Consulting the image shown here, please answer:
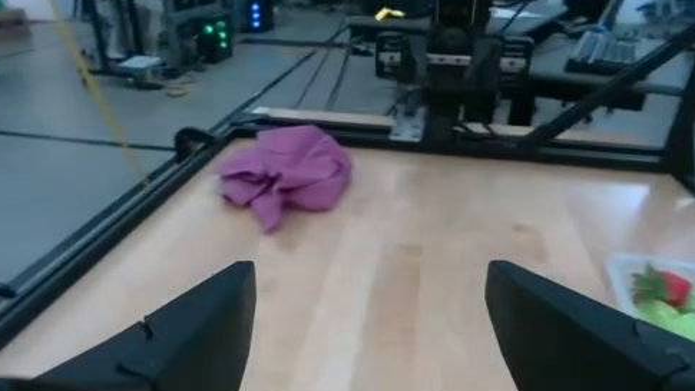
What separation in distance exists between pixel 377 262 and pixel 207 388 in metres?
0.446

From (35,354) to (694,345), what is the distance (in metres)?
0.461

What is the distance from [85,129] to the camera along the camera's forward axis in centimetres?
308.4

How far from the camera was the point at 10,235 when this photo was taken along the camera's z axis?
2.005m

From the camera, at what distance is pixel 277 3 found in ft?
17.010

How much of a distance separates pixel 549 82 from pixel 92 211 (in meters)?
2.082

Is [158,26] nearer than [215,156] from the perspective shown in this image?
No

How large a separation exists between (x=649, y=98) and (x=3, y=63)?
221.03 inches

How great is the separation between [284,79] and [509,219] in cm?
366.4

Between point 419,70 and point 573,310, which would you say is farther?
point 419,70

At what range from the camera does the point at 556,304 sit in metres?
0.081

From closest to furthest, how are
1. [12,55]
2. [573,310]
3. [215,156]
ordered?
1. [573,310]
2. [215,156]
3. [12,55]

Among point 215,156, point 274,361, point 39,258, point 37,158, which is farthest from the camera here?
point 37,158

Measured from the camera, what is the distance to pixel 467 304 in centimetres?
45.6

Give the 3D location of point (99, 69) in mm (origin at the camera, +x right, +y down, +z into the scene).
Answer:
(-2201, -1119, 4040)

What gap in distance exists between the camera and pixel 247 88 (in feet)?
12.874

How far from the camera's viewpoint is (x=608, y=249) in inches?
21.40

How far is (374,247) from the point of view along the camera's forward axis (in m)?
0.542

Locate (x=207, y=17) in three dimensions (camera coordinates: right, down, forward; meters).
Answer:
(-1.353, -1.708, 4.434)

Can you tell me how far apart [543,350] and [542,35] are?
1.513 metres

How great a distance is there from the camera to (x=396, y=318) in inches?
17.13

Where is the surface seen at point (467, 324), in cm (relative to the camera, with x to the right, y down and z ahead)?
(11.1, 12.0, 43.1)

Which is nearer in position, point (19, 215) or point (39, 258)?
point (39, 258)
